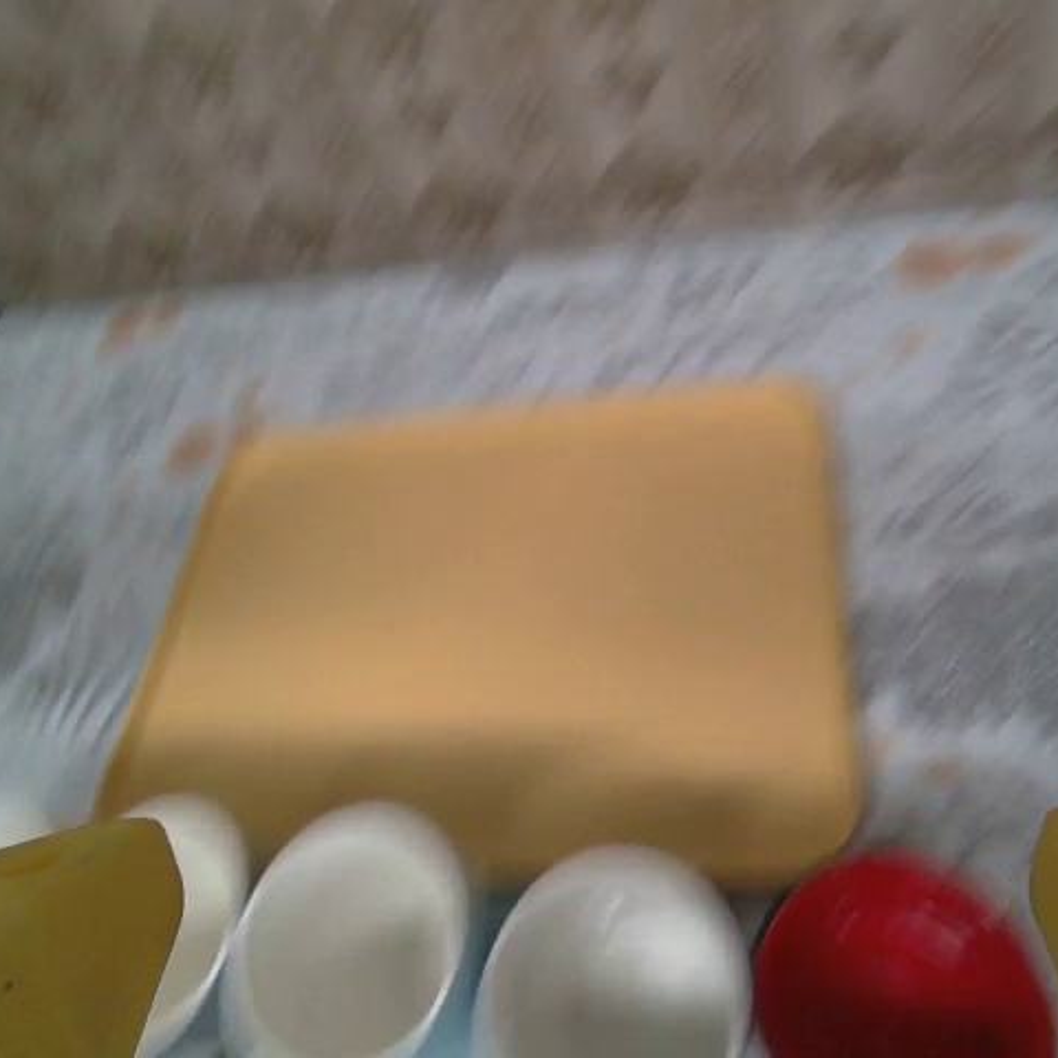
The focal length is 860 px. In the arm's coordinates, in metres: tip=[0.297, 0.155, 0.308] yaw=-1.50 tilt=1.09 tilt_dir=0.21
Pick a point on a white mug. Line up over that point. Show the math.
White mug: at (347, 964)
Spot straight below the gripper: (775, 1042)
Gap right in the picture: about -0.161 m
Gap up in the picture: about 0.034 m
Picture right, in the arm's axes = (cos(yaw), sin(yaw)) = (cos(-1.50), sin(-1.50)) = (0.071, -0.997)
Picture up, in the arm's axes = (-sin(yaw), cos(yaw)) = (0.997, 0.071)
Move = gap right * picture right + gap up * picture up = -0.161 * (0.071, -0.997) + 0.034 * (0.997, 0.071) = (0.022, 0.163) m
Goal = tip + move = (0.297, 0.155) + (0.022, 0.163) = (0.319, 0.318) m
Distance to move = sqrt(0.022^2 + 0.163^2) = 0.164 m
Lined up to begin with (within 0.02 m)? 0.164 >= 0.02, so no
